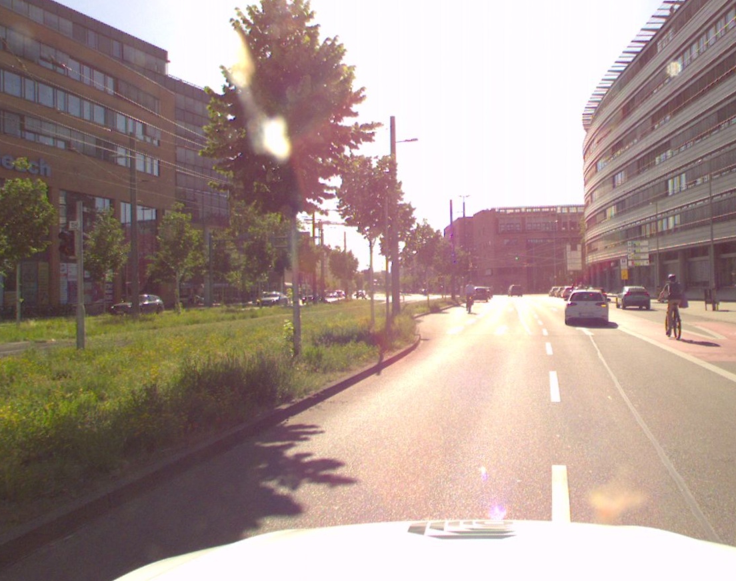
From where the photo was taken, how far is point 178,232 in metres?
37.5

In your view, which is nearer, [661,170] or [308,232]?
[661,170]

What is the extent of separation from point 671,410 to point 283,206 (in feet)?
22.7

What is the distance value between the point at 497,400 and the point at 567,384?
1870mm

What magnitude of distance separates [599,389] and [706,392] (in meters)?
1.45

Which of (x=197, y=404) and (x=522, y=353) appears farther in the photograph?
(x=522, y=353)

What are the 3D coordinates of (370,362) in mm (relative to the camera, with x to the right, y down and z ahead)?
(117, 1257, 11487)

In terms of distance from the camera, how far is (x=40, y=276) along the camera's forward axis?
55848 millimetres

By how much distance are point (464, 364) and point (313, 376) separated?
3.59 metres

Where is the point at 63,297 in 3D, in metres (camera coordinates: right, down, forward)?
(-24.92, 0.53, 58.09)

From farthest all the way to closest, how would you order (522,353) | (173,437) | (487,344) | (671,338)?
(671,338) → (487,344) → (522,353) → (173,437)

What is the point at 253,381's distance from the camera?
8370 mm

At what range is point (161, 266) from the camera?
5934 cm

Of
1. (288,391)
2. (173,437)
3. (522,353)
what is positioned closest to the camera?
(173,437)

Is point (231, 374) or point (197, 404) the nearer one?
point (197, 404)

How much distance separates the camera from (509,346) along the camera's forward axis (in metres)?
15.5

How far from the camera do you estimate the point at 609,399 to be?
26.5ft

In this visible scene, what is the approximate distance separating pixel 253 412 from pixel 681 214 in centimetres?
5218

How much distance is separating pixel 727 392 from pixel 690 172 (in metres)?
45.9

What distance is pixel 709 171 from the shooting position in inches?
1785

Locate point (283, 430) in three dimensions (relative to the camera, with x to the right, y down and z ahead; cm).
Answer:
(-83, 144, 697)

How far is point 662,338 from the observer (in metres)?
17.4

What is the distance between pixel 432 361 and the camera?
41.6 feet
